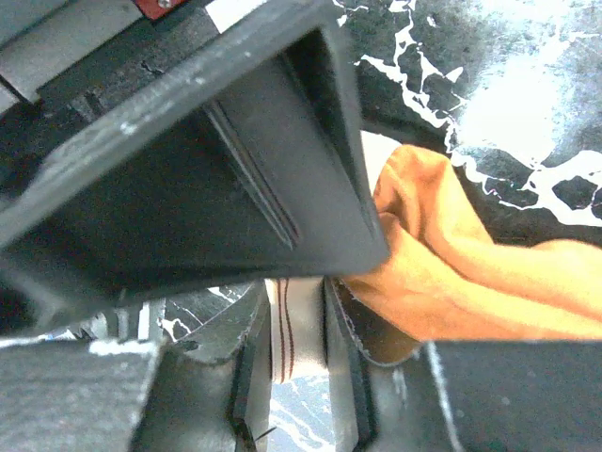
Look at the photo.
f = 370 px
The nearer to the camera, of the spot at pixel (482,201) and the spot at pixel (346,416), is the spot at pixel (346,416).
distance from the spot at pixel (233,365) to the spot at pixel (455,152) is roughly 10 cm
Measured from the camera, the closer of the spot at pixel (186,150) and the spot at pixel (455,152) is the spot at pixel (186,150).
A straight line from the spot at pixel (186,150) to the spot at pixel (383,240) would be 6 cm long.
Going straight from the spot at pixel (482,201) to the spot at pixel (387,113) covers 4 cm.
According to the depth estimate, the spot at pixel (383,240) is 11 cm from the camera.
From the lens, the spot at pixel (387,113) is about 13 cm away.
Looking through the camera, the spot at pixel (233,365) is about 6 cm away.
